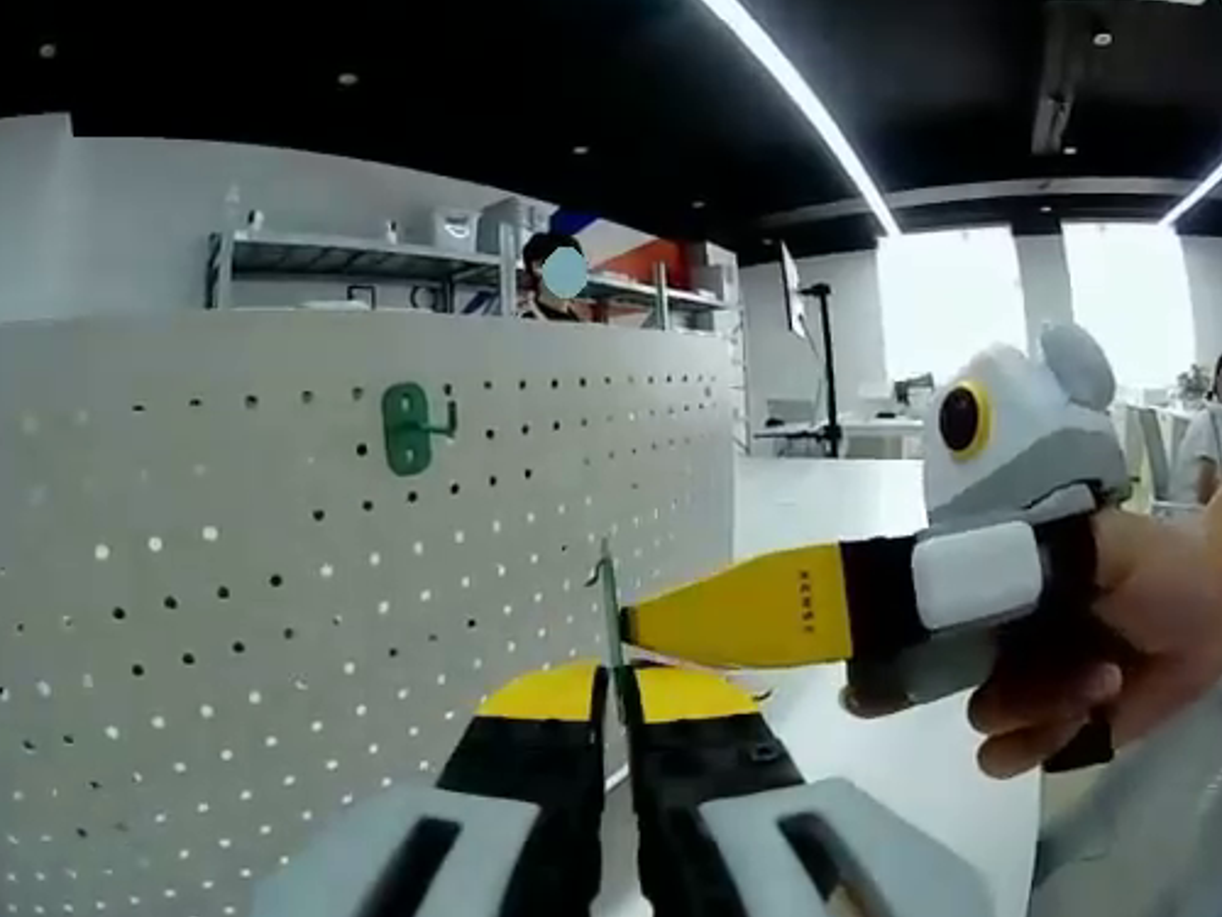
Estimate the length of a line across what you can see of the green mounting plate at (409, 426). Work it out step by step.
Physical size ~ 4.4 cm
Opposite edges: (417, 382), (417, 473)
Size in the image = 473 - 382 = 91 px
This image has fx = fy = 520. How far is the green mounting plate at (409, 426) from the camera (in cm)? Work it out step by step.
Depth = focal length * physical size / size in the image = 520 * 4.4 / 91 = 25.1 cm
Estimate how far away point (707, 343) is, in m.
0.469
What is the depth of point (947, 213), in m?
4.257
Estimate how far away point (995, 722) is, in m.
0.110
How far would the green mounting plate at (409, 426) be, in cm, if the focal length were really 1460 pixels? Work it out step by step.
Depth = focal length * physical size / size in the image = 1460 * 4.4 / 91 = 70.6 cm
